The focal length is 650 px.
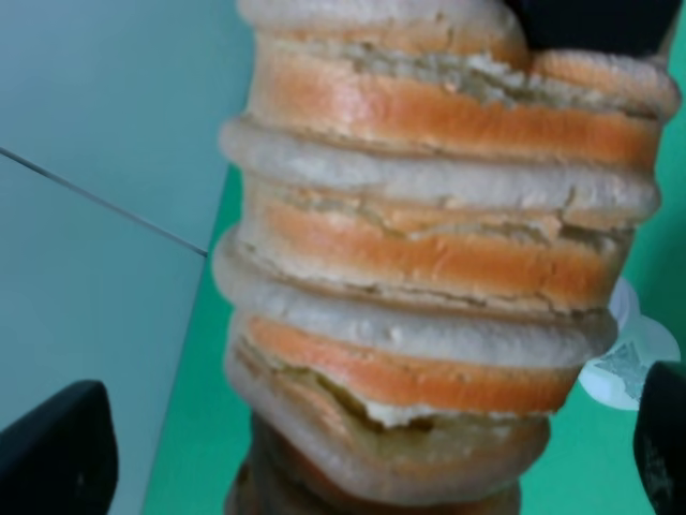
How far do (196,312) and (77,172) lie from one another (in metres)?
0.153

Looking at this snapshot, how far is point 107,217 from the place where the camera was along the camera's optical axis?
0.515 m

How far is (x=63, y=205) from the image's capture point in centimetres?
48.8

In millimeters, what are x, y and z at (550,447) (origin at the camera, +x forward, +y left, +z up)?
(355, -113, -105)

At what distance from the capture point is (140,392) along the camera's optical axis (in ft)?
1.781

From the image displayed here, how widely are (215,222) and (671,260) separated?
0.373 m

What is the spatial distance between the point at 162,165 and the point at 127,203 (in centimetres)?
4.5

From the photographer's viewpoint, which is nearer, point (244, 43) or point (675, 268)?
point (675, 268)

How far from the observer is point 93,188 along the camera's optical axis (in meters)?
0.503

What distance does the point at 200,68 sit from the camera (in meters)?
0.568

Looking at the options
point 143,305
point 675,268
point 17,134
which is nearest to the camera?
point 675,268

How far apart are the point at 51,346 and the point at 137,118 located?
7.39 inches

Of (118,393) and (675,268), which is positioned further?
(118,393)

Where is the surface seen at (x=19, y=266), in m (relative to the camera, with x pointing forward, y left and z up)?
(0.466, 0.228, -0.009)

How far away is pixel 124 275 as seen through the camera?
53.0 centimetres

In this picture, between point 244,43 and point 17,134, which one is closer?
point 17,134

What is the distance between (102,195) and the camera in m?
0.508

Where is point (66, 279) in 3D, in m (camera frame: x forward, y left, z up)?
(0.494, 0.207, -0.019)

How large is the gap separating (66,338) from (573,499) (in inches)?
14.52

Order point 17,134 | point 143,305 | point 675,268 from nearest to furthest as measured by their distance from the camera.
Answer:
point 675,268 → point 17,134 → point 143,305

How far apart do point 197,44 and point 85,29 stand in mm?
102

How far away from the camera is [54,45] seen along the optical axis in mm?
473

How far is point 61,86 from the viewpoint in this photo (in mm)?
478
